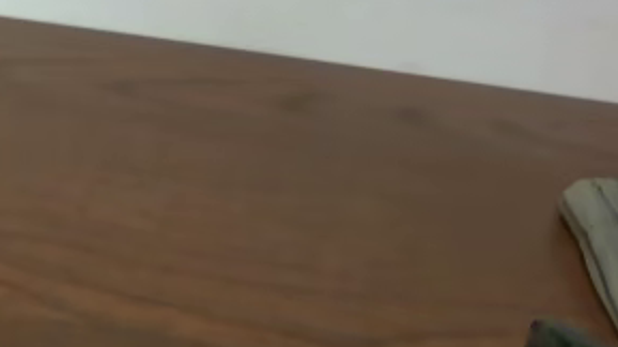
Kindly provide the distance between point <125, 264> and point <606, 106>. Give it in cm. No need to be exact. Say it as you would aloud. forty-four centimetres
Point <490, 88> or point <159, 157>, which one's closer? point <159, 157>
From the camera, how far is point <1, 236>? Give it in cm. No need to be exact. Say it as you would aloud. thirty-six centimetres
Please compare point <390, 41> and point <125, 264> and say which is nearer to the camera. point <125, 264>
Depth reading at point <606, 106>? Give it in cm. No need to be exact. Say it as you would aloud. sixty-two centimetres
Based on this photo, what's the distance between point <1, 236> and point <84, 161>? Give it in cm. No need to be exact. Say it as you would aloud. nine centimetres
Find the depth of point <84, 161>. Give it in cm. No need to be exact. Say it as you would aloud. forty-three centimetres
